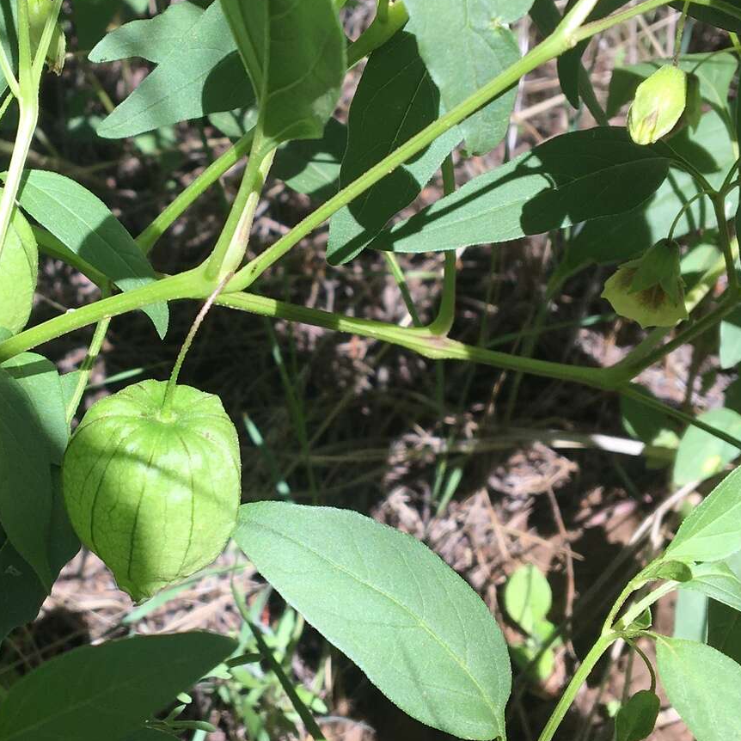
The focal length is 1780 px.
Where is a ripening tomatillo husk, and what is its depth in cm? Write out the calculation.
Pixel: (152, 483)
Edges: (142, 599), (163, 381)
Size in pixels = sqrt((163 - 142)^2 + (599 - 381)^2) = 219 px
Real size ≈ 3.5 cm
Distance = focal length * real size / size in pixels = 1780 * 3.5 / 219 = 28.4 cm
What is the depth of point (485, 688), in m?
0.292
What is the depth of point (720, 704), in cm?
27.9
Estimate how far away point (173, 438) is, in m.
0.283
